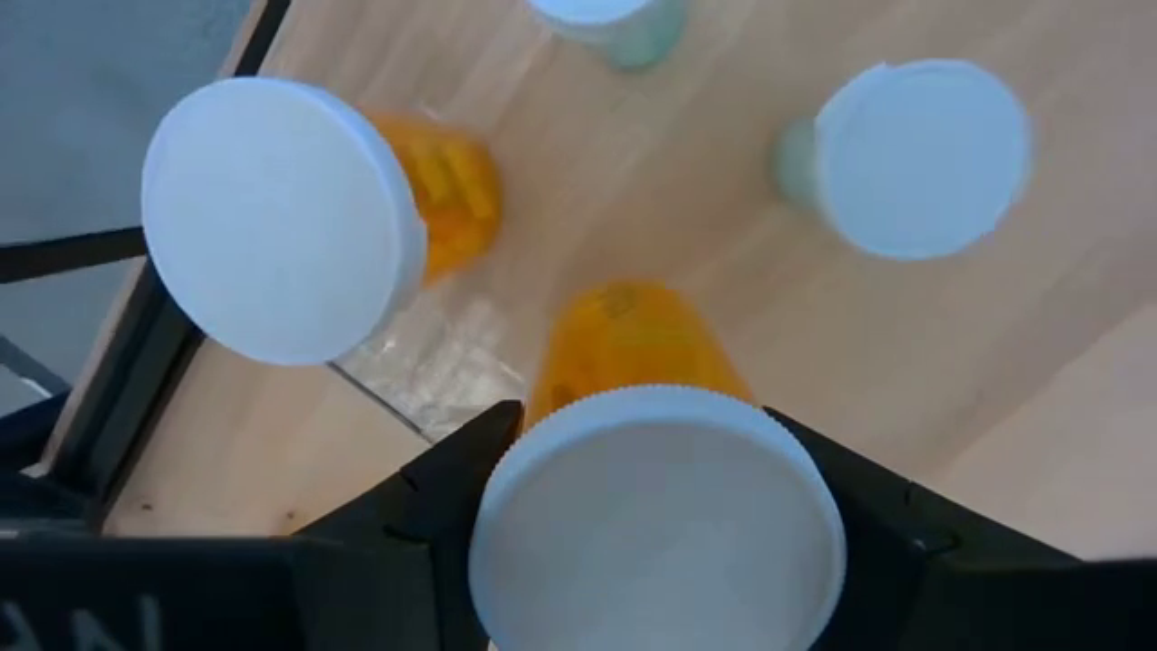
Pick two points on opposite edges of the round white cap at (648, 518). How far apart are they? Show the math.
Physical span ≈ 4.1 cm
Edges: (478, 518), (839, 518)
Apparent span = 839 - 478 = 361 px
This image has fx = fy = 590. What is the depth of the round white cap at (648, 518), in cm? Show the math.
Depth = focal length × physical span / apparent span = 590 × 4.1 / 361 = 6.7 cm
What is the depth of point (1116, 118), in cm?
12.4
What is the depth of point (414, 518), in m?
0.063
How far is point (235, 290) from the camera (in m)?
0.092
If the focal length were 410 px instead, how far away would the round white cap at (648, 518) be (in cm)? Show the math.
Depth = focal length × physical span / apparent span = 410 × 4.1 / 361 = 4.7 cm
